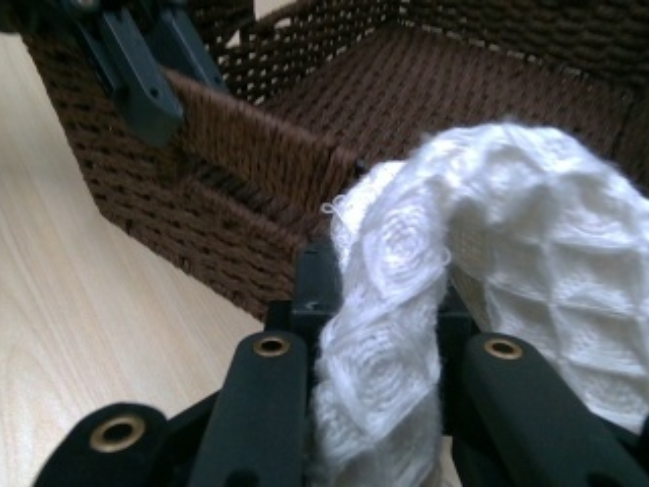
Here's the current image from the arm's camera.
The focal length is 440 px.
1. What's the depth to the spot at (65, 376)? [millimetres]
Somewhere near 202mm.
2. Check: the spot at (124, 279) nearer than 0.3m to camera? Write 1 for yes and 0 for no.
1
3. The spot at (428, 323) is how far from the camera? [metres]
Approximately 0.070m.
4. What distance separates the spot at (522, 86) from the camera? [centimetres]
I'd say 40.4cm.
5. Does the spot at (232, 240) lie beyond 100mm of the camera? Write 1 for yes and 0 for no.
1
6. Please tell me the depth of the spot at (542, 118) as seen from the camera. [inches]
14.7in, roughly.
